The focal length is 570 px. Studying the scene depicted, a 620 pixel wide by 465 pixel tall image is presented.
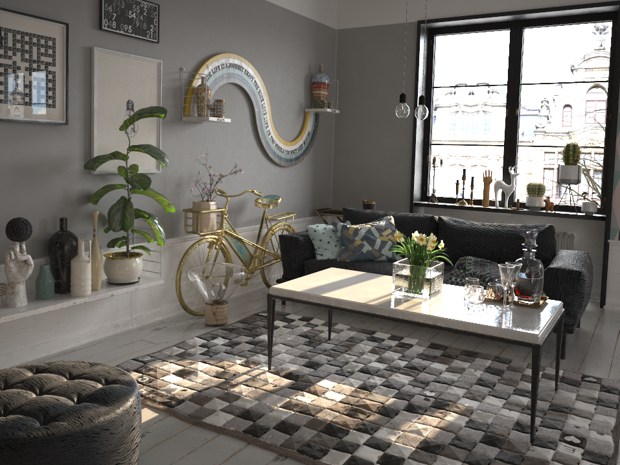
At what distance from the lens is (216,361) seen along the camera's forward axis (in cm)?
346

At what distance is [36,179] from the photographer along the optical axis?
3.34 metres

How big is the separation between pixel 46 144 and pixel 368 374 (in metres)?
2.32

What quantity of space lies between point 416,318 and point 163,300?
221cm

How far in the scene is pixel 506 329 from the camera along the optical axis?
2604mm

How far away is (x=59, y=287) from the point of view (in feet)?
11.2

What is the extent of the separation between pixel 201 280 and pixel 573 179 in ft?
10.9

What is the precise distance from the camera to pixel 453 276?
4083mm

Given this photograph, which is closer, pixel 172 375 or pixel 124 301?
pixel 172 375

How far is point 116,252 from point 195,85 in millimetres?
1418

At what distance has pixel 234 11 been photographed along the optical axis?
4664mm

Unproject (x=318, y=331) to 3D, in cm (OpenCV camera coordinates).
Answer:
(6, 69, 407)

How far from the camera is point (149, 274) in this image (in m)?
4.19

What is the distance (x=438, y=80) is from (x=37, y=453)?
37596 mm

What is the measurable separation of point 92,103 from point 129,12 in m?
0.69

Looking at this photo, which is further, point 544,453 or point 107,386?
point 544,453

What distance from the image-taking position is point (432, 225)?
4.71 meters

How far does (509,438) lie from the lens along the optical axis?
263 cm

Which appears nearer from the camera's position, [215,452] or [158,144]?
[215,452]

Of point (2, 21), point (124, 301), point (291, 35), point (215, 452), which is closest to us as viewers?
point (215, 452)

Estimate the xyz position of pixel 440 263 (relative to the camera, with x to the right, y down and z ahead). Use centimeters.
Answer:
(72, 17, 317)

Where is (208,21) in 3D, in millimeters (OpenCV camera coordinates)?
(-803, -1662, 4415)

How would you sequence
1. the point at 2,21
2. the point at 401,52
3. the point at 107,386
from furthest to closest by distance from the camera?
the point at 401,52
the point at 2,21
the point at 107,386
